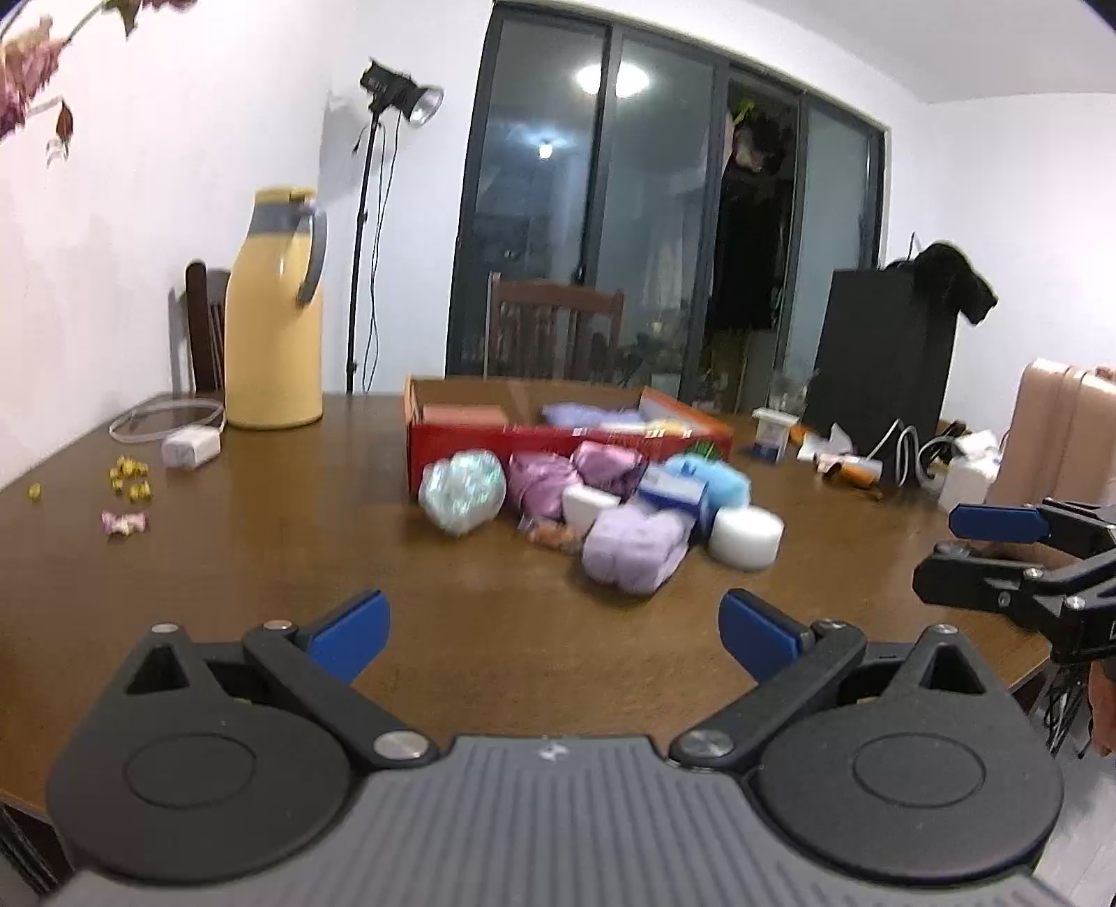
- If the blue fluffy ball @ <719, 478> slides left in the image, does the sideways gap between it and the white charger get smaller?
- Yes
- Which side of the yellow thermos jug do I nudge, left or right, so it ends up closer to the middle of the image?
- Left
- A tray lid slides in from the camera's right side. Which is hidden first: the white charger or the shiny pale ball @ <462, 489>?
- The shiny pale ball
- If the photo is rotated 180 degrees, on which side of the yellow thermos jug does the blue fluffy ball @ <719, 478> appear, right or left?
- Left
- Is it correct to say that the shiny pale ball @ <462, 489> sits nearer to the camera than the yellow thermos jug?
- Yes
